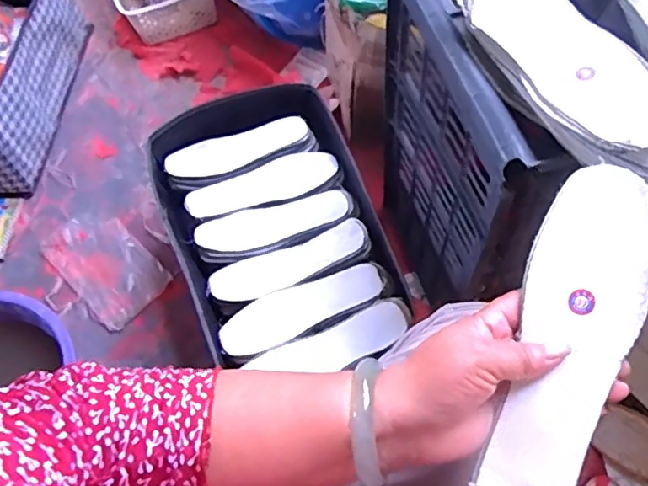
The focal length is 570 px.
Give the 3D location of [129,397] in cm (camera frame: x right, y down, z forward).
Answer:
(-11.3, 9.1, 33.9)

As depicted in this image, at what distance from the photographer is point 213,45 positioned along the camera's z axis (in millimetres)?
1196

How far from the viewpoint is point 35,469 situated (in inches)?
10.96

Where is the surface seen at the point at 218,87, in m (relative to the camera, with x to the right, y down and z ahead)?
(-0.205, -0.307, 1.182)

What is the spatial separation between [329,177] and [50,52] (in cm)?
58.9

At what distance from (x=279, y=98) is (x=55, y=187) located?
47.0 centimetres

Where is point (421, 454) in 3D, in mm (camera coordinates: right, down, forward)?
(57, 123, 322)

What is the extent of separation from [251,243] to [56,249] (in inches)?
15.15

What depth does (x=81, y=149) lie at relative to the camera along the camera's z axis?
1104mm

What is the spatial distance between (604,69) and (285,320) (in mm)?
463

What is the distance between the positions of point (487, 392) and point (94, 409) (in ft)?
0.737

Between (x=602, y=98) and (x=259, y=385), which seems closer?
(x=259, y=385)

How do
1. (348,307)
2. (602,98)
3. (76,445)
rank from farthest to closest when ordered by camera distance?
(348,307) > (602,98) > (76,445)

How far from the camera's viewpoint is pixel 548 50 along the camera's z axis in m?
0.485

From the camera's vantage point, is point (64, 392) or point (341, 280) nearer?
point (64, 392)

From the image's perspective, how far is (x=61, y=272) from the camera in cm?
100.1

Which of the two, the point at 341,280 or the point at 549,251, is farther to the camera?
the point at 341,280

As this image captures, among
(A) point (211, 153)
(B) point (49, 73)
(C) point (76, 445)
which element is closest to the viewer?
(C) point (76, 445)

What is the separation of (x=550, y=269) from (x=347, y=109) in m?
0.756

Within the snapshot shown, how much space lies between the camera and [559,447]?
0.318 meters

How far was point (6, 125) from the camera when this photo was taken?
989 millimetres

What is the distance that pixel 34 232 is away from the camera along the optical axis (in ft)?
3.456

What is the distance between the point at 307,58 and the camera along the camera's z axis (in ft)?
3.857
